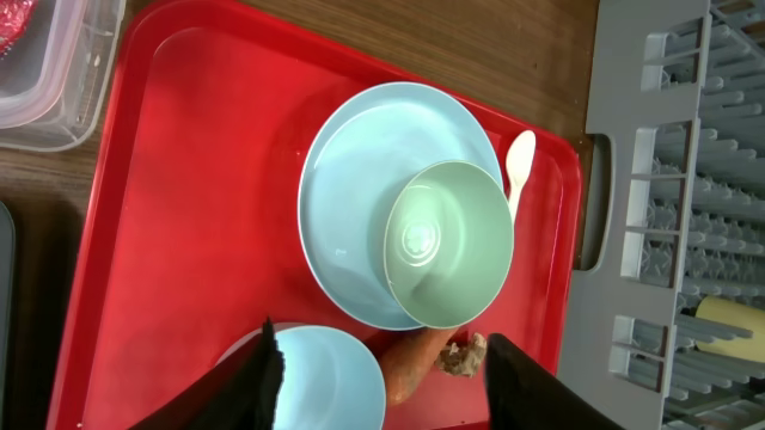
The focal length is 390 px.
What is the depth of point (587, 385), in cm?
39.8
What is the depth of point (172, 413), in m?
0.058
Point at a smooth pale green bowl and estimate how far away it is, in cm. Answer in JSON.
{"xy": [450, 221], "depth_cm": 33.1}
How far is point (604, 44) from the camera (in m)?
0.415
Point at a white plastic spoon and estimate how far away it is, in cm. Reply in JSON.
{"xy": [519, 159], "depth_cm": 35.9}
